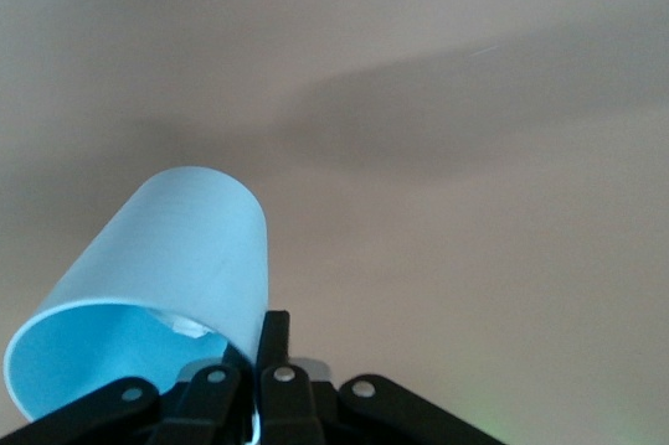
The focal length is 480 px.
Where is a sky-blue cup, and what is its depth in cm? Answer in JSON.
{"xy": [169, 286], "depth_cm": 12.9}
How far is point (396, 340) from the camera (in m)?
0.368
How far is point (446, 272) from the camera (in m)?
0.328
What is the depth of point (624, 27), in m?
0.233
